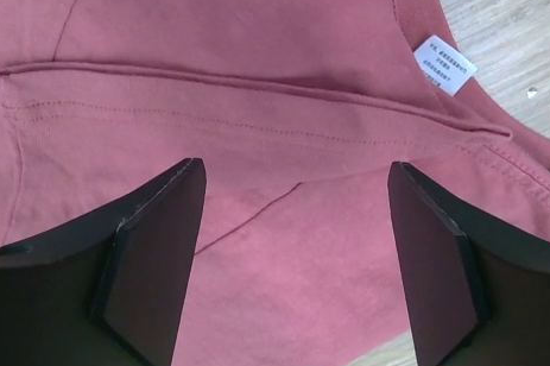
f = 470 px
<question>Which side of the image is free of the small white tag at 447,69, right or left?</question>
<answer>left</answer>
<question>Rotating the image by a full turn, which half holds the small white tag at 447,69, left or right?</question>
<answer>right</answer>
